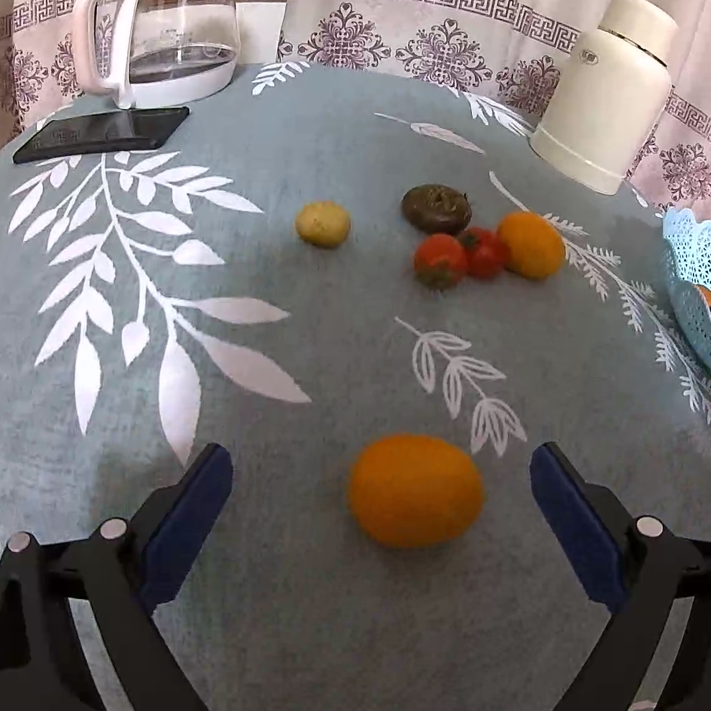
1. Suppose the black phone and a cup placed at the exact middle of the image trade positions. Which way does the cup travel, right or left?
left
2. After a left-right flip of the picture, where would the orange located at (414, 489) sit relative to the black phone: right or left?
left
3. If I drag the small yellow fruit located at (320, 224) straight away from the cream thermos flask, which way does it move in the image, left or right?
left
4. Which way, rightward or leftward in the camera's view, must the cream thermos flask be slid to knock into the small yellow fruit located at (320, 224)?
leftward
